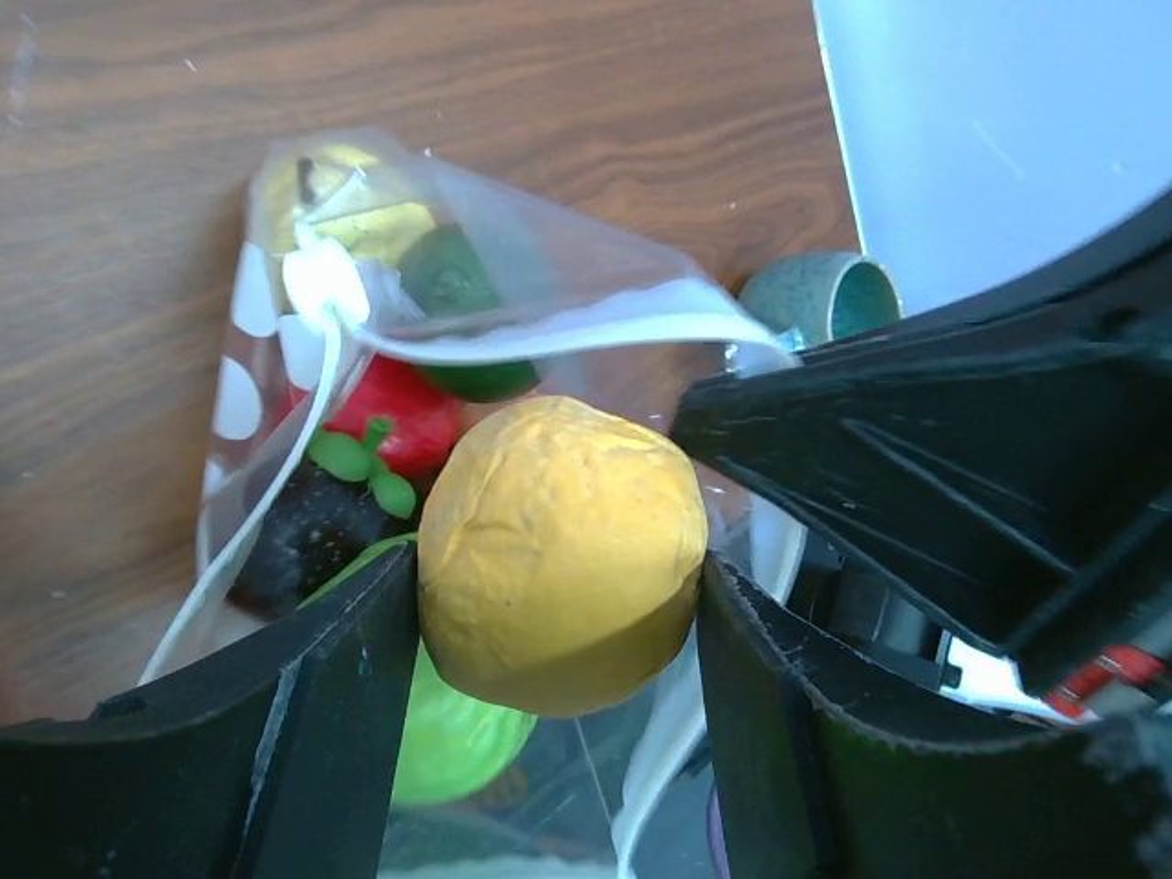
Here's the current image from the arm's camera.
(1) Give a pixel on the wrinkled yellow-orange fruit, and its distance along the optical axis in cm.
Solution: 563,552, 11.7cm
